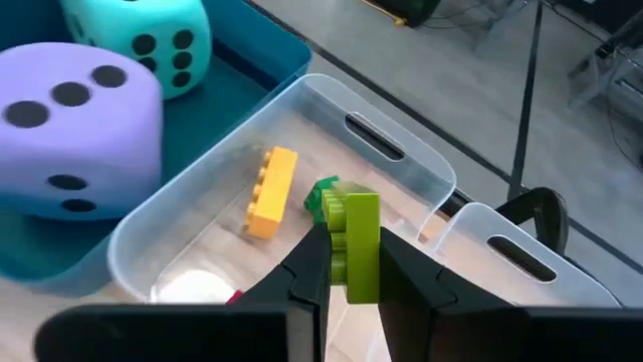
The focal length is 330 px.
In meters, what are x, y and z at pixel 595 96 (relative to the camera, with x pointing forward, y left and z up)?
(2.819, -2.385, 0.759)

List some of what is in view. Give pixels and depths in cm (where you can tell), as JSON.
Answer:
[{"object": "lime green brick", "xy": [354, 244], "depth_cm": 9.1}, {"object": "yellow brick", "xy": [268, 191], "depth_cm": 23.5}, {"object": "clear tray", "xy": [403, 160]}, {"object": "purple die", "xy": [69, 127], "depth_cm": 15.9}, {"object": "blue tray", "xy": [255, 55], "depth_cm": 32.0}]

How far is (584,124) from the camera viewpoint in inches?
103.50

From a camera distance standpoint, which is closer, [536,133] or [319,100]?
[319,100]

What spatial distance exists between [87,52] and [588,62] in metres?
3.908

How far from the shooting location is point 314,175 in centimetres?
30.2

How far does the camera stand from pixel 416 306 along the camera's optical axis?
6.7 centimetres

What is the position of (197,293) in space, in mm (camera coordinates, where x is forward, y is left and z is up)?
(216, 82, -73)

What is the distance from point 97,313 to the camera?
35 millimetres

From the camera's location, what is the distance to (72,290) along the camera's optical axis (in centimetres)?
16.1

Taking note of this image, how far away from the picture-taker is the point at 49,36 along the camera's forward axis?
259 millimetres

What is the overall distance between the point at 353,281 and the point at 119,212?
17.7cm

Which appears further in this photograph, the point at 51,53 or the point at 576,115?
the point at 576,115

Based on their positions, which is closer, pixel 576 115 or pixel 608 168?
pixel 608 168

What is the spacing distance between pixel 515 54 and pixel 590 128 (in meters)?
0.869

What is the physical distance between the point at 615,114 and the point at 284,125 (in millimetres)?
3727

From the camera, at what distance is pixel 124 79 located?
7.25 inches

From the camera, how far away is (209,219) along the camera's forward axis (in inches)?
9.62
